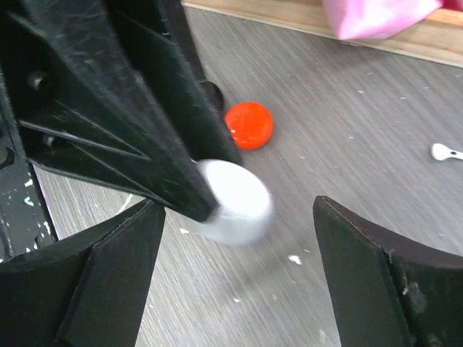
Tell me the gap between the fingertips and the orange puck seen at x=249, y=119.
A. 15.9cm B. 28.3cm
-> A. 15.9cm
